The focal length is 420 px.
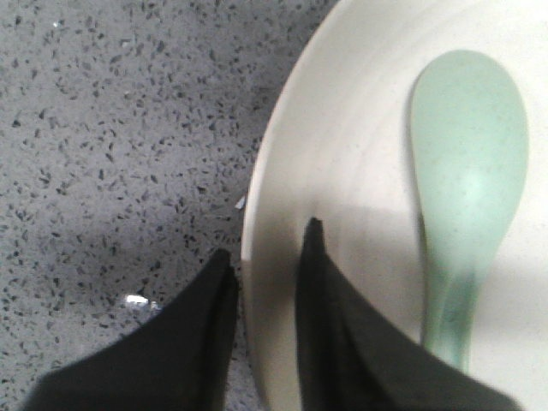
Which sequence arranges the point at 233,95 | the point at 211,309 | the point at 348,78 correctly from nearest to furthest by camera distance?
the point at 211,309, the point at 348,78, the point at 233,95

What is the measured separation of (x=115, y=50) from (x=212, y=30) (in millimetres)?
33

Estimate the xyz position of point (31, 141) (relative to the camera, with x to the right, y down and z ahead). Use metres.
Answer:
(-0.081, -0.015, 0.141)

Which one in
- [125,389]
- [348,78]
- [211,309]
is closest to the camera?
[125,389]

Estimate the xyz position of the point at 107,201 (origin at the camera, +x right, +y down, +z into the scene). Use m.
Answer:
(-0.056, 0.005, 0.141)

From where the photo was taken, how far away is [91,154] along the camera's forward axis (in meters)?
0.14

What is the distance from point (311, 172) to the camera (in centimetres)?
12.8

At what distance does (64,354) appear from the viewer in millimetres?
141

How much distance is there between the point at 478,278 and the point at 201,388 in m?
0.10

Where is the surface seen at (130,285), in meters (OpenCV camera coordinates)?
(-0.048, 0.033, 0.141)

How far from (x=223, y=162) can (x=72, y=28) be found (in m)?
0.07

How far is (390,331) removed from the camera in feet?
0.27

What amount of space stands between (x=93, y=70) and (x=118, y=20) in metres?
0.02

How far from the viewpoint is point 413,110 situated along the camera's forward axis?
0.437ft

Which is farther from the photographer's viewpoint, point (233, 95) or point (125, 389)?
point (233, 95)

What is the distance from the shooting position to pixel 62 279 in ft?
0.46

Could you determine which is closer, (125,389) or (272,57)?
(125,389)

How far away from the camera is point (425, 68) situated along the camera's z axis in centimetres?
13.2

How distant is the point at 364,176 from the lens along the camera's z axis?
138 mm

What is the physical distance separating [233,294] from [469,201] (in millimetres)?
78

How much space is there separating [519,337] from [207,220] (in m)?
0.11

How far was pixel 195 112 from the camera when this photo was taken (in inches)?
5.59

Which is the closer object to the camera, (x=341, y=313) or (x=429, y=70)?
(x=341, y=313)
